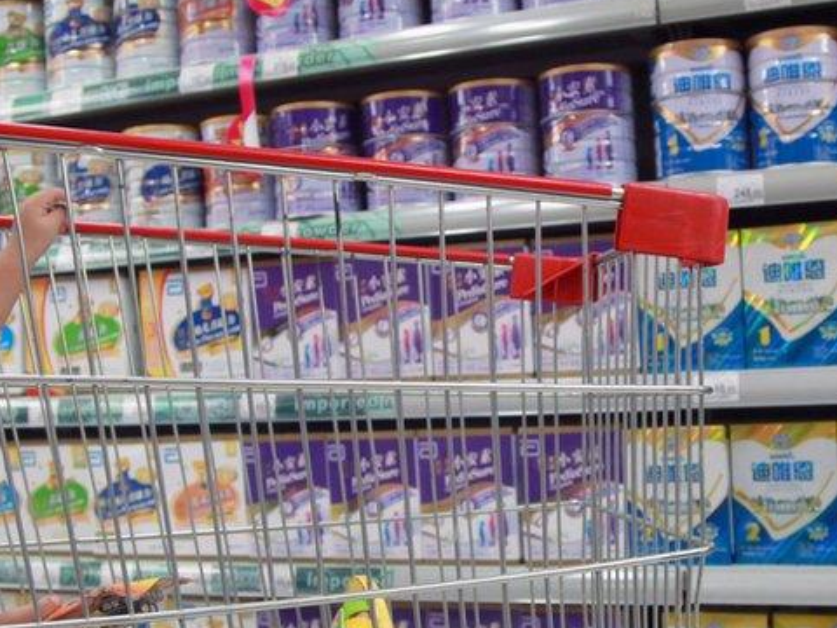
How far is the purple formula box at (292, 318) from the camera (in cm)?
214.3
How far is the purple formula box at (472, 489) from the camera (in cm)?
207.0
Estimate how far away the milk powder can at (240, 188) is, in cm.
226.6
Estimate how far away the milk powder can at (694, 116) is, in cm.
189.6
